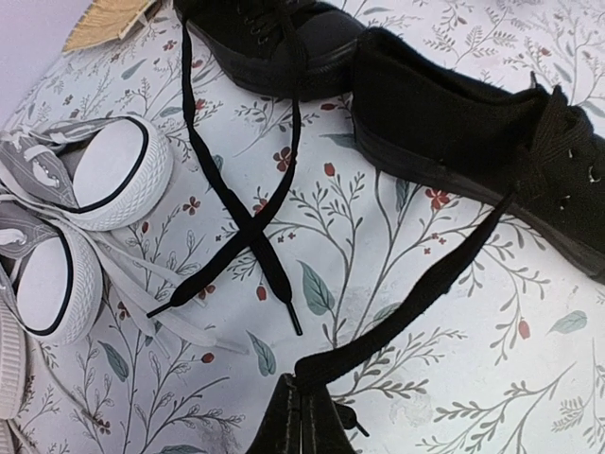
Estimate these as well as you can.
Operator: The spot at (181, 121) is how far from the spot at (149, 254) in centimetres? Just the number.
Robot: 10.6
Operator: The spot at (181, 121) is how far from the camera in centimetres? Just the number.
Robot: 23.1
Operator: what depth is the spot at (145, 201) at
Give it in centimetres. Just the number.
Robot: 17.7
